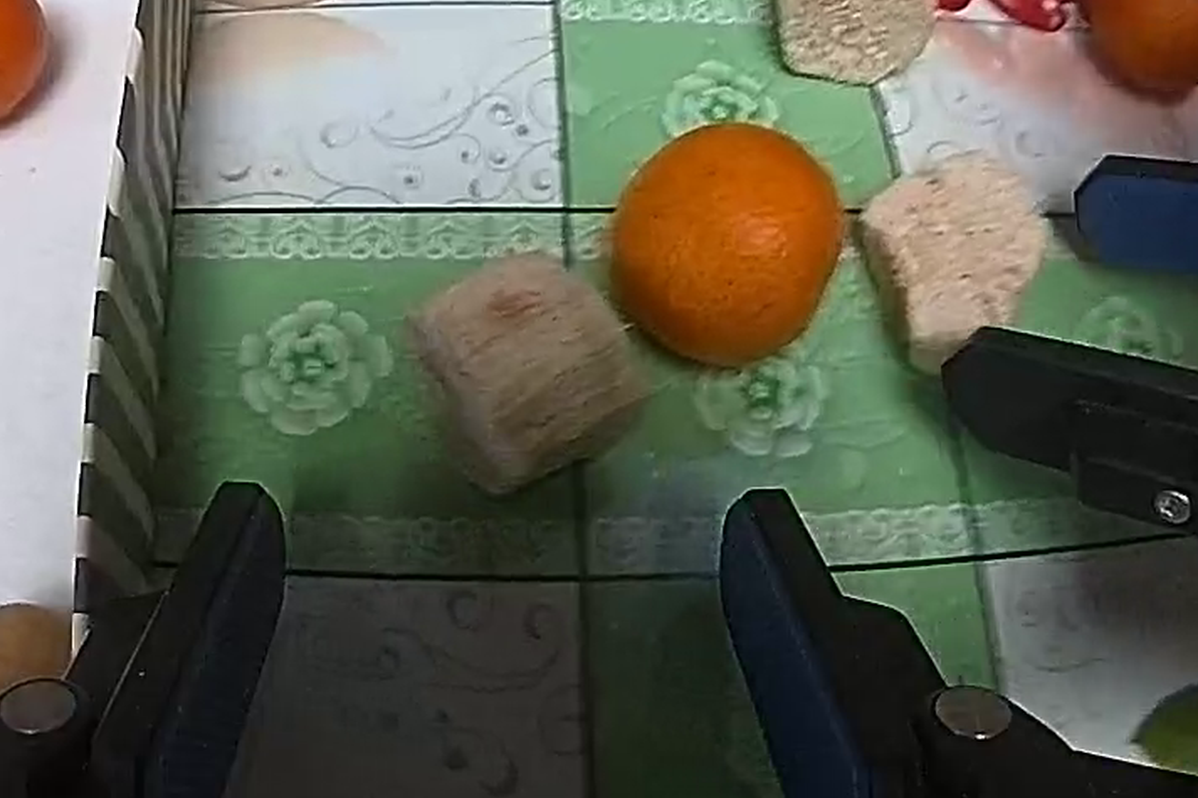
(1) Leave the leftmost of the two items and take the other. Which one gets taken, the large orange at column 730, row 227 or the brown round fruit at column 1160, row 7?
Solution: the brown round fruit
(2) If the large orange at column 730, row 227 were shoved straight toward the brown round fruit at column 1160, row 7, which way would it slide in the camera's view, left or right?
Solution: right
